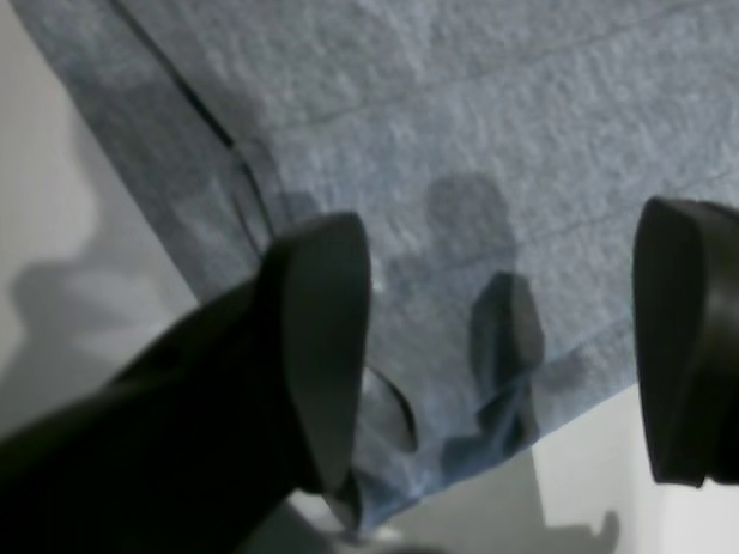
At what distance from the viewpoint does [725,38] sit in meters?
0.20

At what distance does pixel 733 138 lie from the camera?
8.07 inches

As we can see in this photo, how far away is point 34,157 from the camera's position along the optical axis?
0.19 meters

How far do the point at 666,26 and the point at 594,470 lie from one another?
0.15 m

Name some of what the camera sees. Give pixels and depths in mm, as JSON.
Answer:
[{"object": "t-shirt", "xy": [575, 48], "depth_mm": 201}]

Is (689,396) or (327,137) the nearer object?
(689,396)

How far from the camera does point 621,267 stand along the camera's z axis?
0.20m

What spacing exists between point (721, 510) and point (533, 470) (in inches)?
3.01

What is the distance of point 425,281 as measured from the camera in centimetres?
19.3

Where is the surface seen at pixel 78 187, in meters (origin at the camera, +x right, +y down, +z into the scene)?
(-0.073, -0.023, 0.190)

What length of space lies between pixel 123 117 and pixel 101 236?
0.03m

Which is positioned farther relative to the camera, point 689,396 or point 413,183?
point 413,183

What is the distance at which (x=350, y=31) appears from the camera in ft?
0.65

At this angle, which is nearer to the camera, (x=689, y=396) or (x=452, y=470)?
(x=689, y=396)

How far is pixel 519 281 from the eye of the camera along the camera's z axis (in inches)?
7.73

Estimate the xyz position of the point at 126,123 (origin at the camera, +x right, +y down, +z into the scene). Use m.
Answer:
(-0.062, -0.040, 0.193)

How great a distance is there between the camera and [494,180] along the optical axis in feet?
0.65

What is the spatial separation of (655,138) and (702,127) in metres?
0.02
